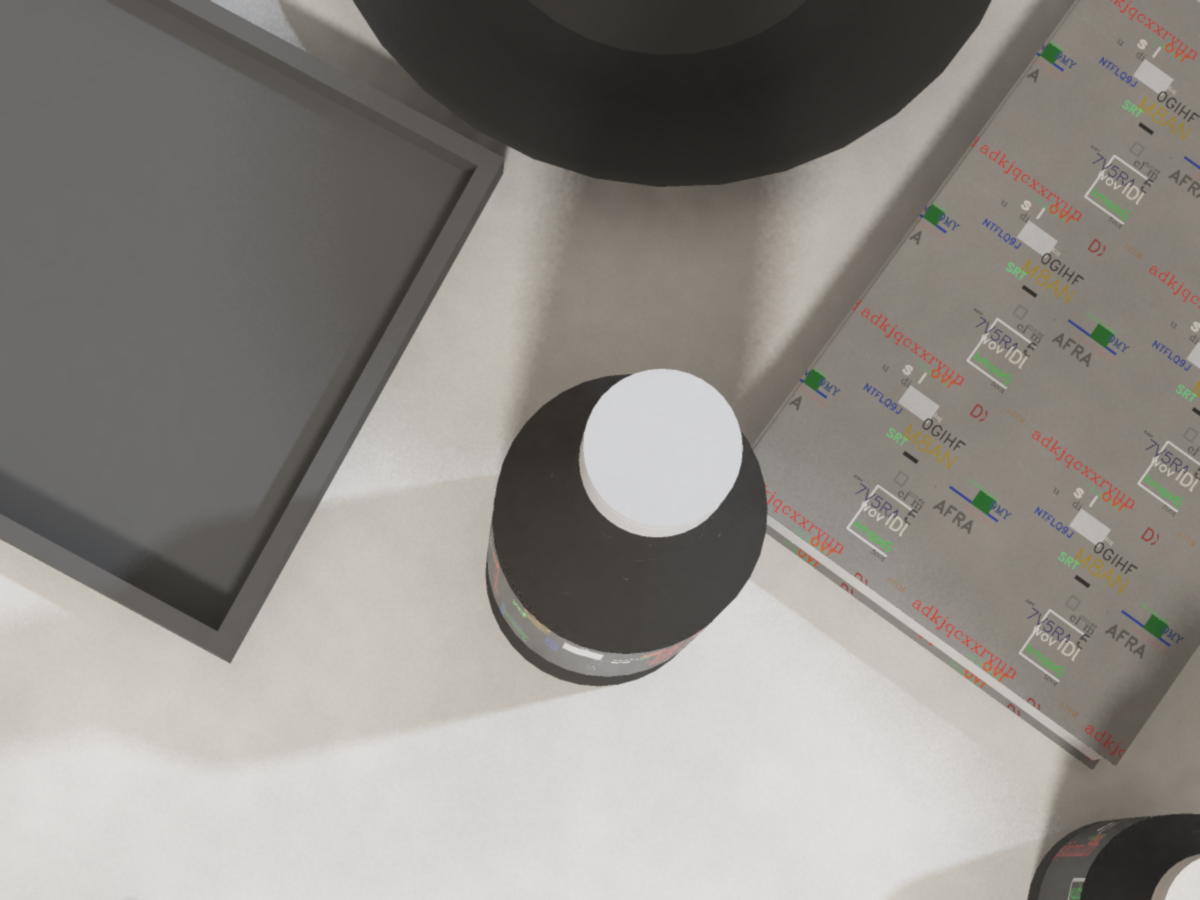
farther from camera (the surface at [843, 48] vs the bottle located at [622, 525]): the surface at [843, 48]
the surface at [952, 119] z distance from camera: 0.806 meters
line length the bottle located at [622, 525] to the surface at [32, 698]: 0.261 meters
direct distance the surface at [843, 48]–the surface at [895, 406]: 0.102 meters
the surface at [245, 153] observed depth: 0.791 meters
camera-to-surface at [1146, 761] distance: 0.783 meters
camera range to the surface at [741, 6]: 0.803 meters
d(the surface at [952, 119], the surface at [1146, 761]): 0.181 meters
